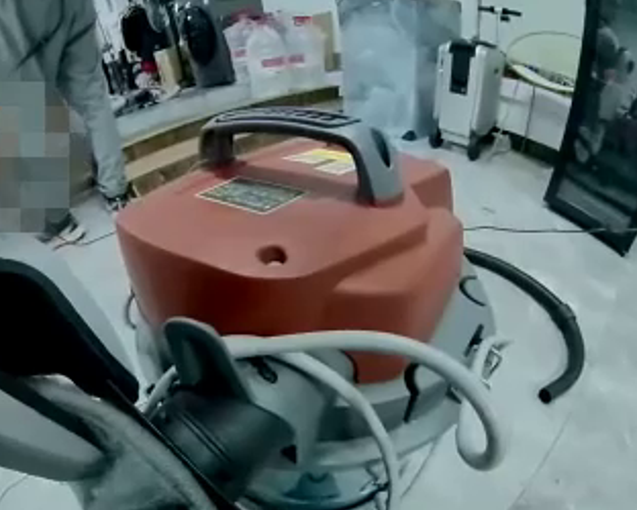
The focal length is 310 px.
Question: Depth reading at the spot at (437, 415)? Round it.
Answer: 0.2 meters

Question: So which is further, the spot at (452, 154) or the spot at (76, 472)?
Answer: the spot at (452, 154)

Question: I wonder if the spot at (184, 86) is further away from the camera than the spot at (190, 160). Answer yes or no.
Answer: yes

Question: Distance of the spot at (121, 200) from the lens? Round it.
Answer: 1.3 meters

